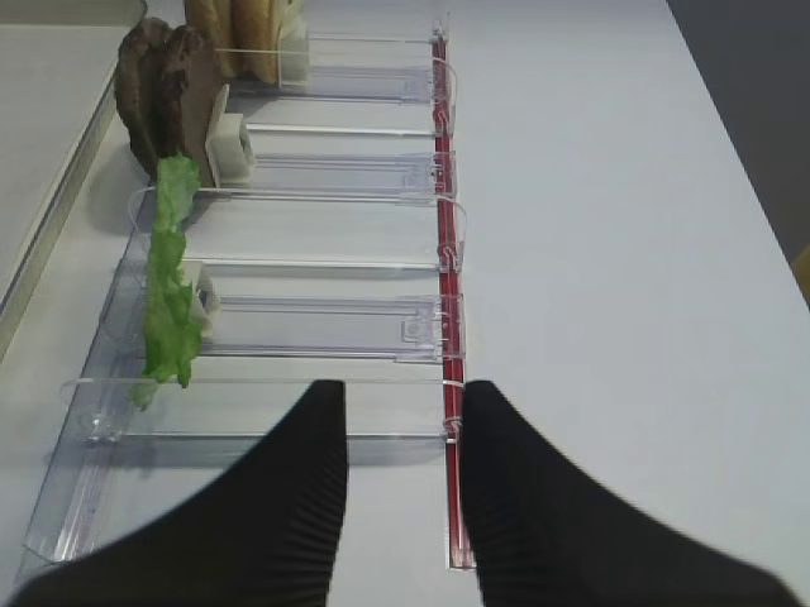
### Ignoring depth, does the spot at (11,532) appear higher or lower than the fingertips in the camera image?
Lower.

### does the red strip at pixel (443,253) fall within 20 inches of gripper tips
Yes.

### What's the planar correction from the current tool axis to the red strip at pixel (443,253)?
0.9 inches to the right, 2.0 inches down.

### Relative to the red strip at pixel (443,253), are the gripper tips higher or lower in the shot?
Lower.

